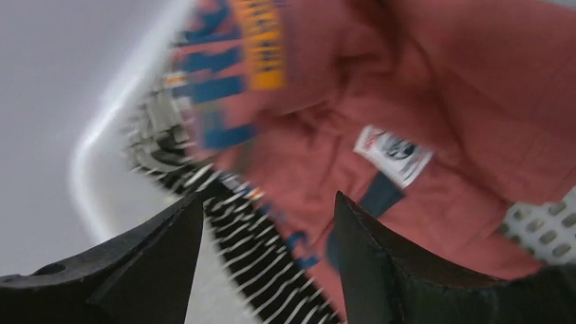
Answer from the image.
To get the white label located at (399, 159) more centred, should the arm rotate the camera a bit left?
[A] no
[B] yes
A
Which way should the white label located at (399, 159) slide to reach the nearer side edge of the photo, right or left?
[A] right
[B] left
A
